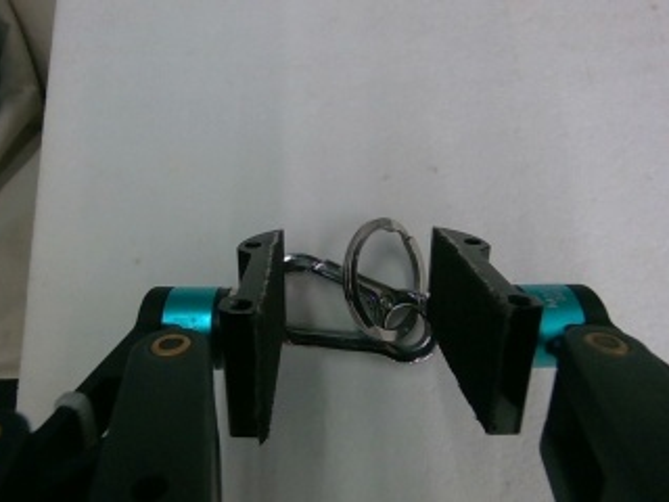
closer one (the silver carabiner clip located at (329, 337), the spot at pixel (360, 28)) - The silver carabiner clip located at (329, 337).
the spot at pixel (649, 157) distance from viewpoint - 142mm.
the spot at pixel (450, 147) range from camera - 137mm.
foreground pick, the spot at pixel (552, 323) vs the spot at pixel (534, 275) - The spot at pixel (552, 323).
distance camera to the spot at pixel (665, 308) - 131mm.
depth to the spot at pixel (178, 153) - 129mm.
